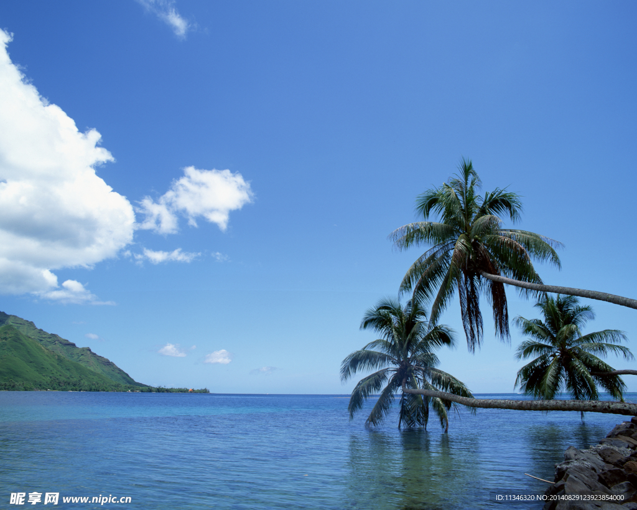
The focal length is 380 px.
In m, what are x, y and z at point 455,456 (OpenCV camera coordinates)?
(5.37, 7.89, 14.80)

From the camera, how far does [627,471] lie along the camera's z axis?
884 centimetres

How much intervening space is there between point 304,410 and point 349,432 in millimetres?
39178

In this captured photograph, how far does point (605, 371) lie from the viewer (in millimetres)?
22656

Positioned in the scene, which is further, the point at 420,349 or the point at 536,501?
the point at 420,349

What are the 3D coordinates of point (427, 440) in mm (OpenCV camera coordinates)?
(5689, 9660, 19719)

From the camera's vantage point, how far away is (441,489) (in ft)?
31.6

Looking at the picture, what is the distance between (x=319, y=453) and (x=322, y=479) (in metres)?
5.64

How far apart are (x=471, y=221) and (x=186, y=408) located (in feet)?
196

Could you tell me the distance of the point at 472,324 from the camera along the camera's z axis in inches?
523

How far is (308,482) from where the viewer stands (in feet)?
34.9

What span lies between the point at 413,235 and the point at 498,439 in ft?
50.5

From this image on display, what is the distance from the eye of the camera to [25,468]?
11.6 m

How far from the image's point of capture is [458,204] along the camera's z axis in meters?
13.5

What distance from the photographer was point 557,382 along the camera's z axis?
22734 millimetres

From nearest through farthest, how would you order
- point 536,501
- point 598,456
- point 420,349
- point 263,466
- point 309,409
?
point 536,501
point 598,456
point 263,466
point 420,349
point 309,409

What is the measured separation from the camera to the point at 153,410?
50531 millimetres

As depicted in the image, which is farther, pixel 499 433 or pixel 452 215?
pixel 499 433

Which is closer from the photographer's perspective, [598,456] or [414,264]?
[598,456]

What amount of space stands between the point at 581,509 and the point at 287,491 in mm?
6376

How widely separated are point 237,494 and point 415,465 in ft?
21.1

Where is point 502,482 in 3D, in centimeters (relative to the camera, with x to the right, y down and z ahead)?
(506, 627, 1042)

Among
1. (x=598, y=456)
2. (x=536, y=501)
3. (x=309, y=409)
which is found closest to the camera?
(x=536, y=501)
